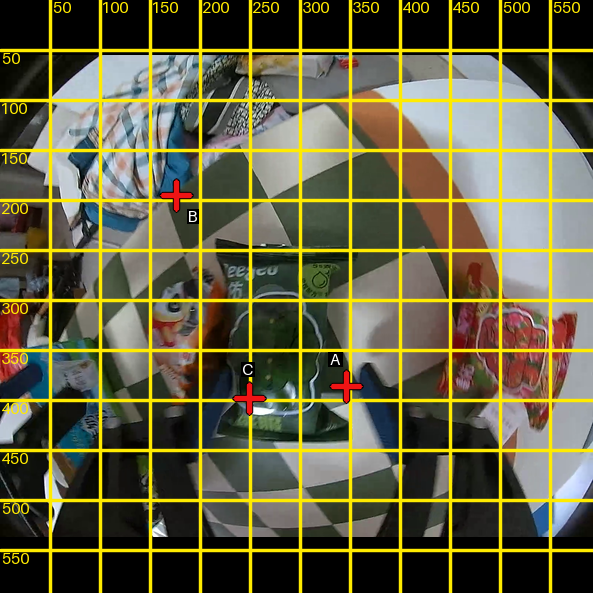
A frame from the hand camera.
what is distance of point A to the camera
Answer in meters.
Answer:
Around 0.146 m
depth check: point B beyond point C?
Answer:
Yes
